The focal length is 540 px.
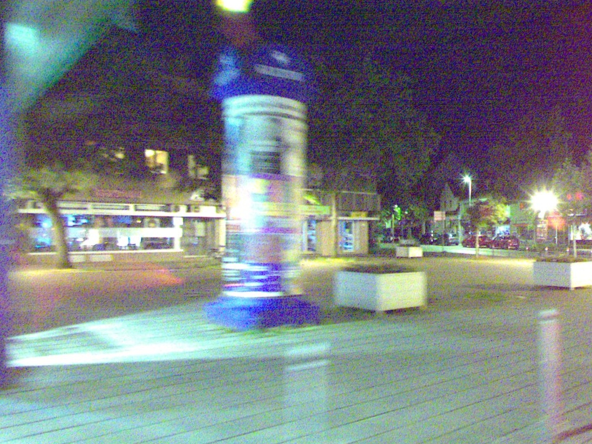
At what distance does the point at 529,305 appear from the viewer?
33.1 ft

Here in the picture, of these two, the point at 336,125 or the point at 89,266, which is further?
the point at 336,125

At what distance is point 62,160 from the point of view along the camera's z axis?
19.9 metres

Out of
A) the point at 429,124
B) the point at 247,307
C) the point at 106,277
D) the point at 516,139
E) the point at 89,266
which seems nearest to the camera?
the point at 247,307

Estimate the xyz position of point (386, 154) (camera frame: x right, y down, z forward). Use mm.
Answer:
(5222, -3770, 30524)

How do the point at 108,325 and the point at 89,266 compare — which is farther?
the point at 89,266

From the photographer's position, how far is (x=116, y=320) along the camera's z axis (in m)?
9.09

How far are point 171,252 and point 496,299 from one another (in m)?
23.7

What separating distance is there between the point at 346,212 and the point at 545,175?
791 inches

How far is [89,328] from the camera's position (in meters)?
8.28

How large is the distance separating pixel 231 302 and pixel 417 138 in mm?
20229

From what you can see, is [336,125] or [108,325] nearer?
[108,325]

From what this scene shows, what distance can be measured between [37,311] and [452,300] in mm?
7926

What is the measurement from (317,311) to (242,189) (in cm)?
280

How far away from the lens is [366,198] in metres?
39.0

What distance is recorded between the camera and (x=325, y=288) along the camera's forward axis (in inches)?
547

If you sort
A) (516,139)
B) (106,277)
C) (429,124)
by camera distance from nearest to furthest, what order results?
1. (106,277)
2. (429,124)
3. (516,139)

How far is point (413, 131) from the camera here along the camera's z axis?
1060 inches

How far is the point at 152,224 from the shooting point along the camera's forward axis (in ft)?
104

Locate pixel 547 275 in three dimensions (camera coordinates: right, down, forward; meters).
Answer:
(6.91, 1.44, 13.97)

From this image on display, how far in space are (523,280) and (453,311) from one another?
7.87 m

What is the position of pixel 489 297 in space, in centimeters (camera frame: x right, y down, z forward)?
(431, 162, 1145)

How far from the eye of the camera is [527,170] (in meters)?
48.4
